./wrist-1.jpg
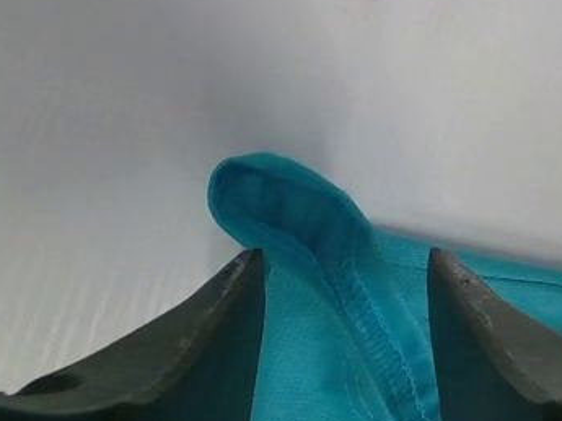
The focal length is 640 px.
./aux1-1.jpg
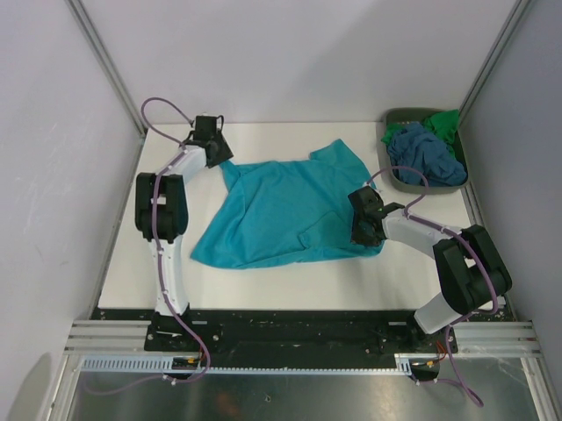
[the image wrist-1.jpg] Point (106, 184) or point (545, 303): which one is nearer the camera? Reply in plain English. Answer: Of point (106, 184) and point (545, 303), the one in front from the camera's view is point (106, 184).
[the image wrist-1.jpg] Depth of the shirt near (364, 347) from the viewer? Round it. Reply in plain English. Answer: Looking through the camera, the shirt near (364, 347) is about 18 cm away.
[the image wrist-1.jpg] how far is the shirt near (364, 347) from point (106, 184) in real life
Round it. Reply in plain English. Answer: Point (106, 184) and the shirt near (364, 347) sit about 8 cm from each other.
